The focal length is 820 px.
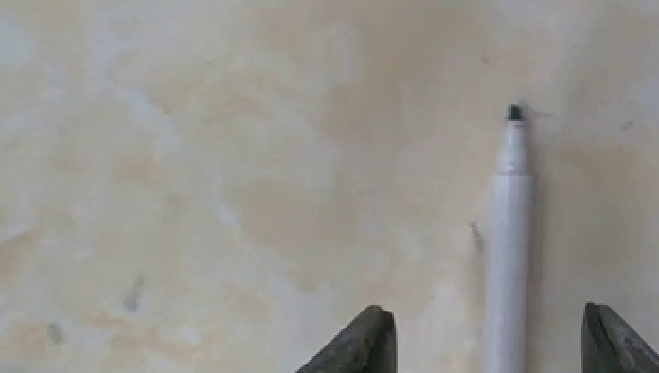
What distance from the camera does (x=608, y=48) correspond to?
181 mm

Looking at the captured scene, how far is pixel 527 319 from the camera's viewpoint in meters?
0.190

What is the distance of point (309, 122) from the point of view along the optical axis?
20.7 cm

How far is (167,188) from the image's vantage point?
221 mm

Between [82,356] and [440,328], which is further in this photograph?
[82,356]

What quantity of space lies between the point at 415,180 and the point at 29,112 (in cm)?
10.4

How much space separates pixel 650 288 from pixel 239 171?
4.12 inches

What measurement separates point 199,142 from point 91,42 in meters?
0.039

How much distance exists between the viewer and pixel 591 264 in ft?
0.602

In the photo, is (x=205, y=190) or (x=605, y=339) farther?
(x=205, y=190)

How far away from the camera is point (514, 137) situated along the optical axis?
0.620ft

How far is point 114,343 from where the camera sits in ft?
0.747

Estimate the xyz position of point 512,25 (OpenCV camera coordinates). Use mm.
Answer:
(43, -38, 189)

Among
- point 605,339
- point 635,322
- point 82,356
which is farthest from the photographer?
point 82,356

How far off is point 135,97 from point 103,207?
0.030 m

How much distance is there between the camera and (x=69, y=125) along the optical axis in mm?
230

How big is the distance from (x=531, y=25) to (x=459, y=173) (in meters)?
0.039

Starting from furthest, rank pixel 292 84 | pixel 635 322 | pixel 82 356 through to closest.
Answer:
pixel 82 356
pixel 292 84
pixel 635 322

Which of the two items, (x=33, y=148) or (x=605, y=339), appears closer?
(x=605, y=339)

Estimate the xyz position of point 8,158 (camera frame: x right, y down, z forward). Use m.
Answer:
(-0.081, -0.007, 0.237)

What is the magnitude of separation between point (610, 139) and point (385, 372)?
86mm

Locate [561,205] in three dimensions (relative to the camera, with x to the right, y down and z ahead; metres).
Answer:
(0.054, 0.004, 0.186)

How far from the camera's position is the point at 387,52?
0.655 ft
